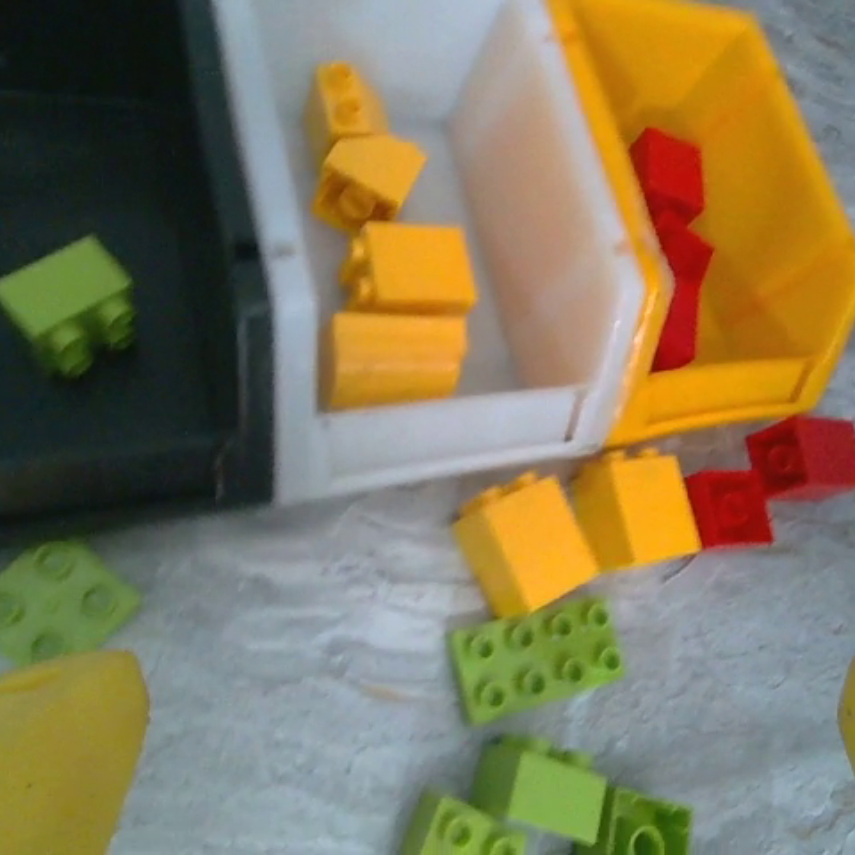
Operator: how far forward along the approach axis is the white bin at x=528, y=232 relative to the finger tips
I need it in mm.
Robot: 212 mm from the fingertips.
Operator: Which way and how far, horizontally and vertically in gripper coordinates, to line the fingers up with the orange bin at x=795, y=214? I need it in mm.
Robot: The gripper should go 133 mm right and 25 mm up.
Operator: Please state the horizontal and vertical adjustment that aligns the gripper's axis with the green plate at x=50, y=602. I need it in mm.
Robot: Shift 119 mm left and 52 mm down.
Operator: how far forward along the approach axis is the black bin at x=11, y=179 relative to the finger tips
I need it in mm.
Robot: 181 mm from the fingertips.
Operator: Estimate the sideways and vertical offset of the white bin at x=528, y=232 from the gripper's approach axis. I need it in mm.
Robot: In the tool frame, pointing the fingers straight at the white bin at x=528, y=232 calls for a shift of 14 mm right and 23 mm up.
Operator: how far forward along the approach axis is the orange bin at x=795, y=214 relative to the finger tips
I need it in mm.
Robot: 248 mm from the fingertips.
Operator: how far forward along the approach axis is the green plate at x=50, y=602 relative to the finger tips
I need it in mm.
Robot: 79 mm from the fingertips.
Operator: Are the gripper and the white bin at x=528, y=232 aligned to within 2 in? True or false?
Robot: True
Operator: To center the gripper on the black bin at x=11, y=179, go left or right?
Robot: Left, as far as I can tell.
